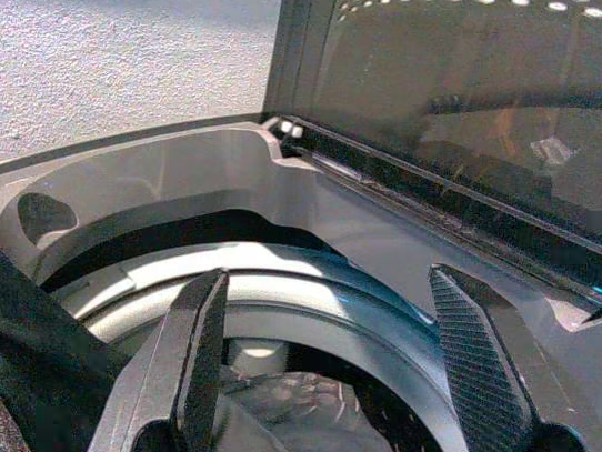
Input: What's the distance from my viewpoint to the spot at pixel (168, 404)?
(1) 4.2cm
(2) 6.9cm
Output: 2
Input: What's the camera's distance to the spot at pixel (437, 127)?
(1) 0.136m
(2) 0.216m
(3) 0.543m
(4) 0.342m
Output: 4
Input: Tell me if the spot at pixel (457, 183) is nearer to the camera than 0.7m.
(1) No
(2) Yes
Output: 2
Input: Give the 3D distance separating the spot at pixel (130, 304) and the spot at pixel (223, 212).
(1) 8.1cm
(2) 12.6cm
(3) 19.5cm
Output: 2
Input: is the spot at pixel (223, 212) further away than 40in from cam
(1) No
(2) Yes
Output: 1
